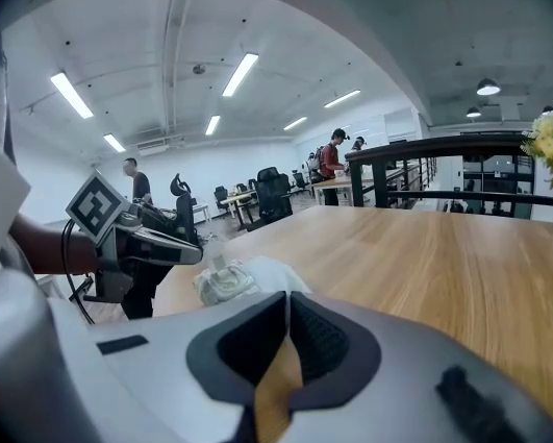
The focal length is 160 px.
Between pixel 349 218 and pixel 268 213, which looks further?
pixel 268 213

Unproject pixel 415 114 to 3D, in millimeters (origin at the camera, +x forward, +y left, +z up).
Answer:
(2789, -3658, 2864)

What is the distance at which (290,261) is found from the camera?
0.377 m

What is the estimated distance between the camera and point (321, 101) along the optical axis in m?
4.213

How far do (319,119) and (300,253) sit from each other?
620.8 cm

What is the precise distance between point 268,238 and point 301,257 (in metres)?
0.207

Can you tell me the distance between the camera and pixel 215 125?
158.97 inches

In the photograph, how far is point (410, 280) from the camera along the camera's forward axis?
20.1cm

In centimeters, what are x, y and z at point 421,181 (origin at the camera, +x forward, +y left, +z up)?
(206.7, -250.2, 67.6)

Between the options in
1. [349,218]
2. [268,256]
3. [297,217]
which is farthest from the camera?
[297,217]

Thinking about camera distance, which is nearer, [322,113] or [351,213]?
[351,213]

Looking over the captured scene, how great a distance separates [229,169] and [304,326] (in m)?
6.018

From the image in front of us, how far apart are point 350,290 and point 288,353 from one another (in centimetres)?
13.9

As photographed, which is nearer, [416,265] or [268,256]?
[416,265]

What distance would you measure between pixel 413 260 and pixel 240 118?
603.0cm

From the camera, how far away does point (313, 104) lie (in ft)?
14.716

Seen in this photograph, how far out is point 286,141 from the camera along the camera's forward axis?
6.065 meters

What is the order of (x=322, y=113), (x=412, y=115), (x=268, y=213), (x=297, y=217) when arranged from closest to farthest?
(x=297, y=217) → (x=268, y=213) → (x=412, y=115) → (x=322, y=113)

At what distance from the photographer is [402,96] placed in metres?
2.830

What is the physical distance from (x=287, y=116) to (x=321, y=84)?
1.915 m

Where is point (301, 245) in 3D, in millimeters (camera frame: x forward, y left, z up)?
(443, -71, -69)

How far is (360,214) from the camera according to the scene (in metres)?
0.563

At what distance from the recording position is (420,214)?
411 mm
